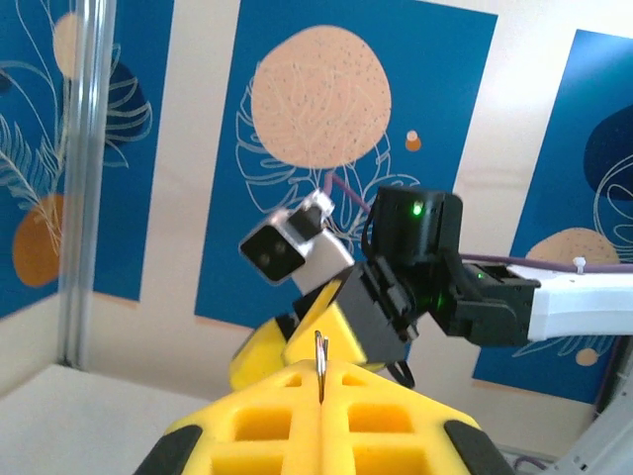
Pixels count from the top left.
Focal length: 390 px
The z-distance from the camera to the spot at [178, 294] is 747 mm.
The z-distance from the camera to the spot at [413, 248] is 313 mm.
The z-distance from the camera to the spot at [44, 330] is 708 mm.
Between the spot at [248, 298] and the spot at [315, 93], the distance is 389 mm.
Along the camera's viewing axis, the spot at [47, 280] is 693 mm out.
